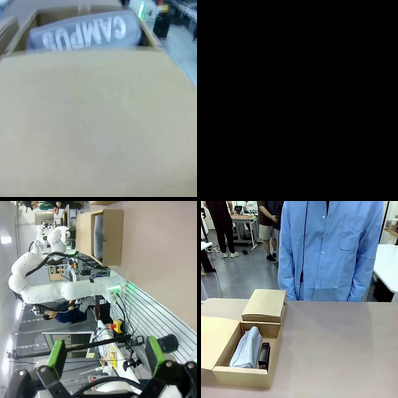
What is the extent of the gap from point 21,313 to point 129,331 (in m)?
3.715

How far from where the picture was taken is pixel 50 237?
0.914m

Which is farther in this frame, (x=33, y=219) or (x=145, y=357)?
(x=33, y=219)

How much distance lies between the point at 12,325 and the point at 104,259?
3369 millimetres

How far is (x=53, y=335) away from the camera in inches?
38.14

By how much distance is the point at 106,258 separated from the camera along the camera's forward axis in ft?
1.993

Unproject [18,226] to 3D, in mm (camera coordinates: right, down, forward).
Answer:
(-2935, -2720, 4502)

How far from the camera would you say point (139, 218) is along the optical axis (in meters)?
0.438

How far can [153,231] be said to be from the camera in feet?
1.271

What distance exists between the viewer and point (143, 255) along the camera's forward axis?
46.6cm

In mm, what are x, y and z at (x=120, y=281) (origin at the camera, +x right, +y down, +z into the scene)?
(142, -116, 950)

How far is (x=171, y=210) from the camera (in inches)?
11.81

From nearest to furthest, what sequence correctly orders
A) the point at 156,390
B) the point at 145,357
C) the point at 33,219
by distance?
the point at 156,390, the point at 145,357, the point at 33,219

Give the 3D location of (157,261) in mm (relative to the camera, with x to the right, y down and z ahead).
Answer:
(173, -112, 402)

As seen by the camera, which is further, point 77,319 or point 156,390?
point 77,319

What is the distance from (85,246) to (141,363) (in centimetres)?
77.6

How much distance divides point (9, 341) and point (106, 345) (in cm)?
269.8

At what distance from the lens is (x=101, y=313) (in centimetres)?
242.9

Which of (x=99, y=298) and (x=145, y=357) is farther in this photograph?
(x=99, y=298)

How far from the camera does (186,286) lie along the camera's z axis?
0.314 metres

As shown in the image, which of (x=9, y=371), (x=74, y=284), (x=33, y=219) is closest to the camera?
(x=74, y=284)

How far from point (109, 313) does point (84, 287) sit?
163.2cm

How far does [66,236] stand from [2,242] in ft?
11.216
